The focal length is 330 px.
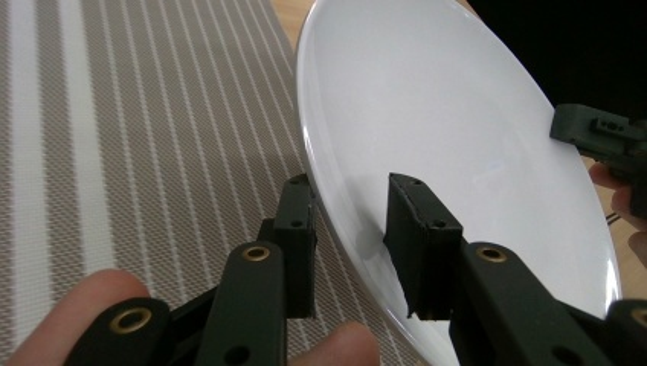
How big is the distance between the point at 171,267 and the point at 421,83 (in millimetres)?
162

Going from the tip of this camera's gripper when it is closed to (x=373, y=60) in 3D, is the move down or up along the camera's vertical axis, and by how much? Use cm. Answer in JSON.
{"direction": "up", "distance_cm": 7.0}

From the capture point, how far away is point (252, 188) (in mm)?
200

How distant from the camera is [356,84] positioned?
0.155 m

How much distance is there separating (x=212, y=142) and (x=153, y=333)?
16.4cm

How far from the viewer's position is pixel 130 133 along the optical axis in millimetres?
182

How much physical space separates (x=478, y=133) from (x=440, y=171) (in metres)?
0.047

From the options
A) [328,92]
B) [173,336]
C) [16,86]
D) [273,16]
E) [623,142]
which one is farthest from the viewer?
[273,16]

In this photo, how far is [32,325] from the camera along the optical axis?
0.124m

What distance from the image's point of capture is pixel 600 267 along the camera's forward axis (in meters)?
0.179

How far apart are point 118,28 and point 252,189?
140 mm

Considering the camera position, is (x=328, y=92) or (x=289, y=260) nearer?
(x=289, y=260)

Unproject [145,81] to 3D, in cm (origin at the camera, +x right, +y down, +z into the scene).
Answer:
(-11.0, -6.3, 20.3)

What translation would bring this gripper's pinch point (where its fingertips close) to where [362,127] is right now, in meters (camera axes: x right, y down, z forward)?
(0.007, -0.032, 0.031)

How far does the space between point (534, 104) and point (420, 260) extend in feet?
0.621

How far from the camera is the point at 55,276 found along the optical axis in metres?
0.135

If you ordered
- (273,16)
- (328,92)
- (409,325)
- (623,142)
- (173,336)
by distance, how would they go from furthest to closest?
(273,16)
(623,142)
(328,92)
(409,325)
(173,336)

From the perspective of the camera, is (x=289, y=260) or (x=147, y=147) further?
(x=147, y=147)

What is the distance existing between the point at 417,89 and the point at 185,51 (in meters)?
0.162

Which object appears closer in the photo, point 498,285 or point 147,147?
point 498,285

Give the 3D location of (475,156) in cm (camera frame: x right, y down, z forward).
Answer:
(8.4, -1.5, 18.4)

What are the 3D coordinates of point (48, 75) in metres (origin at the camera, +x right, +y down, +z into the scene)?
(-0.148, -0.058, 0.176)

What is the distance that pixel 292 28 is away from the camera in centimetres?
31.0

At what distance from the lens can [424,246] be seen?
0.247ft

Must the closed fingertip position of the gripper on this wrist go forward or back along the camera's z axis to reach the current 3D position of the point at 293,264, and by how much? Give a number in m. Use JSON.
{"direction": "back", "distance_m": 0.038}

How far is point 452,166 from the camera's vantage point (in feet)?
0.566

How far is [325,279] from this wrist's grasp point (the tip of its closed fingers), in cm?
9.3
